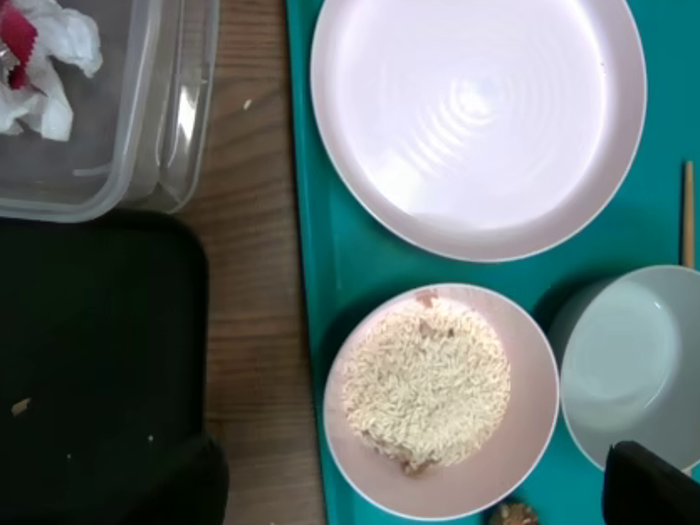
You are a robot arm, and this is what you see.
Operator: To push the red-and-white wrapper near column 17, row 37 toward the gripper, which side of it should your hand go on, left or right, as seen from the camera?
Robot: left
Operator: If the gripper was sweeping rightward in the camera view to line up with the red-and-white wrapper near column 17, row 37 and stopped now, which describes its error, stopped short or overshot?
Robot: overshot
